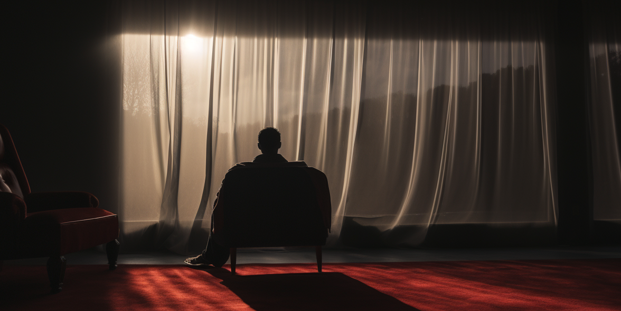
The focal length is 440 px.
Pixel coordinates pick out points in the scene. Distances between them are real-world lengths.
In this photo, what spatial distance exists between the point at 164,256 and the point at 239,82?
162 centimetres

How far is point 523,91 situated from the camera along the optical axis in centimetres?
438

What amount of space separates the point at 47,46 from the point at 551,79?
466 centimetres

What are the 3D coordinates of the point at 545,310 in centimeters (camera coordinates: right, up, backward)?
(96, -63, -189)

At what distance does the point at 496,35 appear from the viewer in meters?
4.39

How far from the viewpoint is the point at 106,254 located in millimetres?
3329

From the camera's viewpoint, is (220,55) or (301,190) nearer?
(301,190)

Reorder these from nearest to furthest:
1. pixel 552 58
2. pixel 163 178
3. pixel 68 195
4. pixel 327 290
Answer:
1. pixel 327 290
2. pixel 68 195
3. pixel 163 178
4. pixel 552 58

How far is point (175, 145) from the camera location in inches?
145

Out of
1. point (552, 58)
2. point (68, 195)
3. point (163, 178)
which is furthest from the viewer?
point (552, 58)

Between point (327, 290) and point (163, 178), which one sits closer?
point (327, 290)

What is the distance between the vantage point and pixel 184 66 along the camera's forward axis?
377 centimetres

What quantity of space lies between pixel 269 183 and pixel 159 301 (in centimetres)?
87

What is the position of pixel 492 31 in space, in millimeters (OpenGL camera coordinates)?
(1742, 1195, -4387)

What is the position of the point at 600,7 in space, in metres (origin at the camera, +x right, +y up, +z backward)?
(2.84, 1.46, -4.57)

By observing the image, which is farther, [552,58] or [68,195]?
[552,58]

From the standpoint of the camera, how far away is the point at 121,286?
7.27 ft

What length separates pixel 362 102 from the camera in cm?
412

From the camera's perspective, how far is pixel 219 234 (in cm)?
251

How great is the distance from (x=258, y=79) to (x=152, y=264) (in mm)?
1845

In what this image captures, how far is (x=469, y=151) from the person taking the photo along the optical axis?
427cm

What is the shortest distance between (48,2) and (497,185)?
14.4ft

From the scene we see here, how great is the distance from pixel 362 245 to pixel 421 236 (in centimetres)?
56
